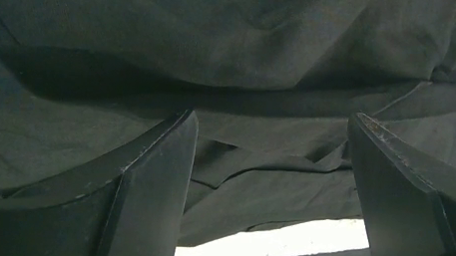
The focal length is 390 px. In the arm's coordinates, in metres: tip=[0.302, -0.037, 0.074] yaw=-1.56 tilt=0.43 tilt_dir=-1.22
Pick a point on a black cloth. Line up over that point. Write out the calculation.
Black cloth: at (280, 42)
Spot straight below the gripper: (251, 85)
Error right in the image: about 0.014 m
Error up in the image: about 0.017 m
Image right, in the arm's axes = (cos(yaw), sin(yaw)) = (cos(-1.56), sin(-1.56)) = (0.011, -1.000)
Image up, in the arm's axes = (-sin(yaw), cos(yaw)) = (1.000, 0.011)
Move = error right * image right + error up * image up = 0.014 * (0.011, -1.000) + 0.017 * (1.000, 0.011) = (0.017, -0.014) m
Target = tip + move = (0.302, -0.037) + (0.017, -0.014) = (0.319, -0.051) m
Length of the move = sqrt(0.017^2 + (-0.014)^2) = 0.022 m
Already lined up (within 0.02 m)? 0.022 >= 0.02, so no
